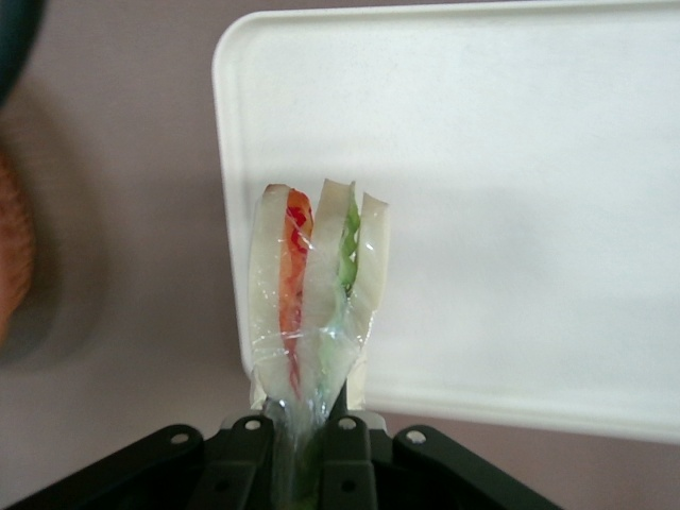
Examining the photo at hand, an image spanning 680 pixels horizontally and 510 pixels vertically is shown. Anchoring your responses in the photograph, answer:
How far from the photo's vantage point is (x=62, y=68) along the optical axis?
0.901ft

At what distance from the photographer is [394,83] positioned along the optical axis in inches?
9.45

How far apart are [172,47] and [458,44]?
0.17 meters

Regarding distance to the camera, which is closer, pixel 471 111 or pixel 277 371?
pixel 277 371

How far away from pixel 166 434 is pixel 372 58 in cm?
21.7

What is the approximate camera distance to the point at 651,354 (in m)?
0.27

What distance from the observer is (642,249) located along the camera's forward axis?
0.25 m

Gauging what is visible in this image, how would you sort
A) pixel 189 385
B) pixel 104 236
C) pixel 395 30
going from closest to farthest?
1. pixel 395 30
2. pixel 104 236
3. pixel 189 385

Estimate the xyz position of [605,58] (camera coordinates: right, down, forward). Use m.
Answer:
(0.140, -0.108, 0.219)

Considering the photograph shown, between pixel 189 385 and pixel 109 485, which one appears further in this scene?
pixel 189 385

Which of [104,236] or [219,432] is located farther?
[104,236]

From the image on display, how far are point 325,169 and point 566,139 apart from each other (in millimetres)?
143

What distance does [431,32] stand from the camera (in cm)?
22.8

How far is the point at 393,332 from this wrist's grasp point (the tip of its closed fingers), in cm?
14.2

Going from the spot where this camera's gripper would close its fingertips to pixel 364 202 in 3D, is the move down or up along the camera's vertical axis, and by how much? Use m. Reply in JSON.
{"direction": "up", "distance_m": 0.075}

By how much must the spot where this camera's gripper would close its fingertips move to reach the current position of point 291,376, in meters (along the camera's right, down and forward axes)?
(-0.004, -0.016, -0.036)

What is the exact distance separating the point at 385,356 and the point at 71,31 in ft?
0.99

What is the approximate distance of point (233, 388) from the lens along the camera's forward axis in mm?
346

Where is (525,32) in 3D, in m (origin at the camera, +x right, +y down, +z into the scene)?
(0.098, -0.123, 0.220)

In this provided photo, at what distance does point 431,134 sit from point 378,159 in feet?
0.12

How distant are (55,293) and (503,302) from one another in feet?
1.16

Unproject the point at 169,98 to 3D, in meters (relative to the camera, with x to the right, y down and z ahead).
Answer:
(-0.114, -0.107, 0.269)

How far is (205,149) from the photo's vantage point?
0.28 m

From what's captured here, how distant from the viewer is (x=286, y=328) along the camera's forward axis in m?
0.13

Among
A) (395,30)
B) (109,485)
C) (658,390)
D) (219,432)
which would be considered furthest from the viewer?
(658,390)

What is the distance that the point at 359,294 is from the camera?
145mm

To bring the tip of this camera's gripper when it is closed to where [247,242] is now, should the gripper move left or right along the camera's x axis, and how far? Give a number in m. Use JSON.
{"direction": "left", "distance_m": 0.054}
